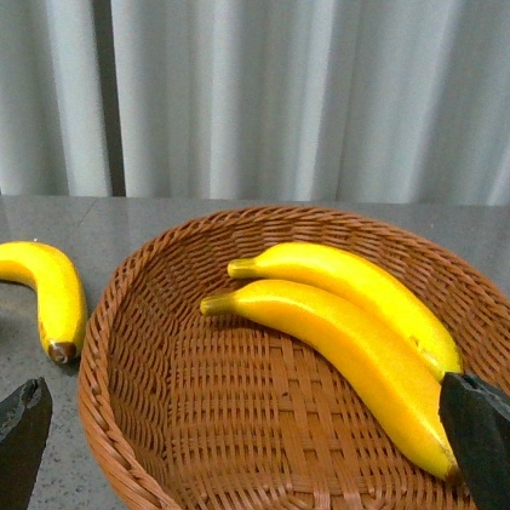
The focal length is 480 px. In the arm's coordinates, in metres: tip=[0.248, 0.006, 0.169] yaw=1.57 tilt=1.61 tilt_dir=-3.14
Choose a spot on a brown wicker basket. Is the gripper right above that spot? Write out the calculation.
Brown wicker basket: pixel (238, 446)
Spot straight below the gripper: below the picture
Gap right in the picture ~ 0.013 m
Gap up in the picture ~ 0.120 m
Picture right, in the arm's axes = (cos(yaw), sin(yaw)) = (cos(1.57), sin(1.57)) = (0.001, 1.000)
Picture up, in the arm's axes = (-sin(yaw), cos(yaw)) = (-1.000, 0.001)
Move = gap right * picture right + gap up * picture up = 0.013 * (0.001, 1.000) + 0.120 * (-1.000, 0.001) = (-0.120, 0.013) m
Goal = tip + move = (0.248, 0.006) + (-0.120, 0.013) = (0.128, 0.019) m
Distance to move = sqrt((-0.120)**2 + 0.013**2) = 0.121 m
Lined up (within 0.02 m)? 0.121 >= 0.02, so no
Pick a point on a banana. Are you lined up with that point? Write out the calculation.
Banana: pixel (389, 376)
Spot straight below the gripper: below the picture
Gap right in the picture ~ 0.100 m
Gap up in the picture ~ 0.140 m
Picture right, in the arm's axes = (cos(yaw), sin(yaw)) = (cos(1.57), sin(1.57)) = (0.001, 1.000)
Picture up, in the arm's axes = (-sin(yaw), cos(yaw)) = (-1.000, 0.001)
Move = gap right * picture right + gap up * picture up = 0.100 * (0.001, 1.000) + 0.140 * (-1.000, 0.001) = (-0.140, 0.100) m
Goal = tip + move = (0.248, 0.006) + (-0.140, 0.100) = (0.108, 0.106) m
Distance to move = sqrt((-0.140)**2 + 0.100**2) = 0.172 m
Lined up (within 0.02 m)? 0.172 >= 0.02, so no
